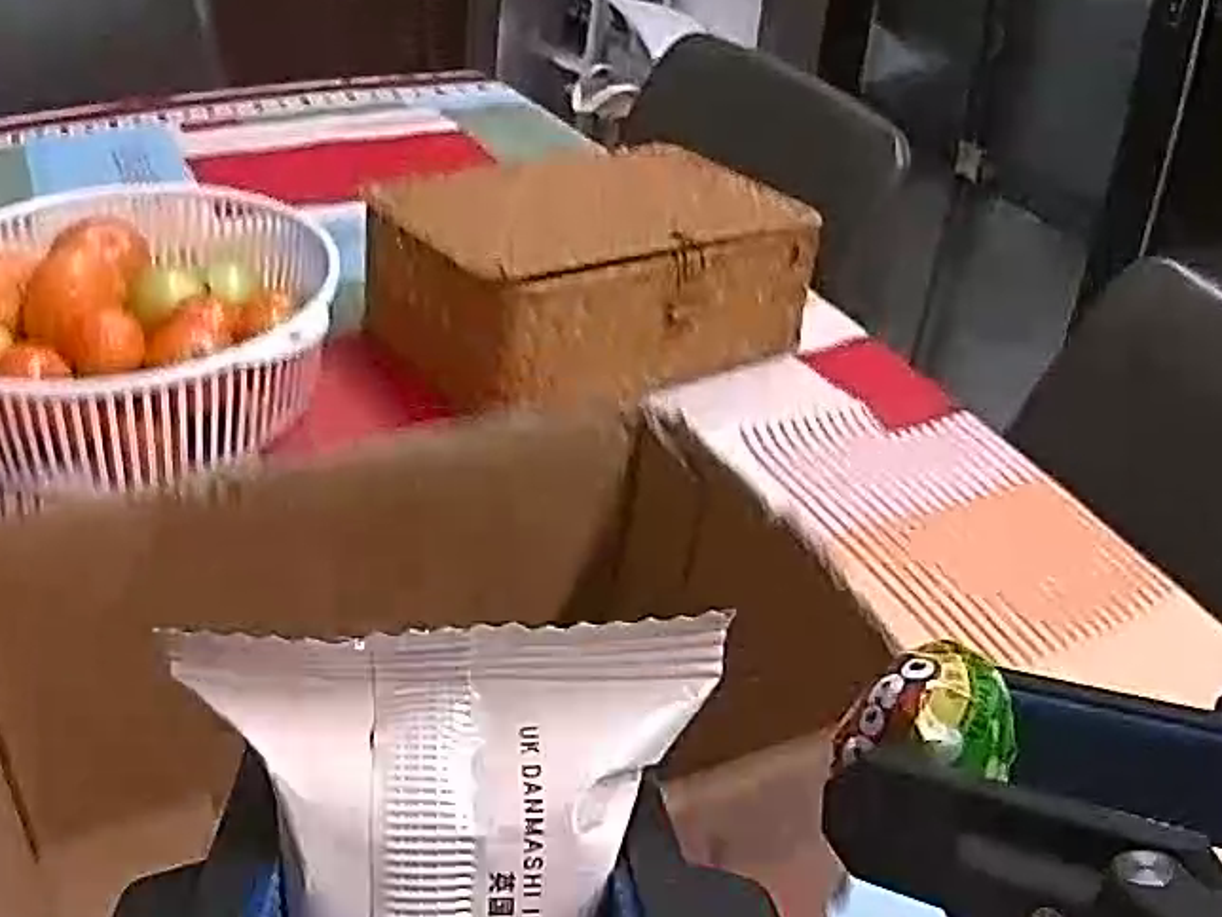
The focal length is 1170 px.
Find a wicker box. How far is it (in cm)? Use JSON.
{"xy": [545, 285], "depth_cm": 59.9}
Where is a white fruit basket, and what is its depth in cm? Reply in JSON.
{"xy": [207, 414], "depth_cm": 56.8}
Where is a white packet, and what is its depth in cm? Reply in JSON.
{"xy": [450, 773], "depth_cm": 10.2}
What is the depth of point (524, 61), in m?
2.374
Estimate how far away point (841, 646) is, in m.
0.306
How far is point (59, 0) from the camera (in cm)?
154.4
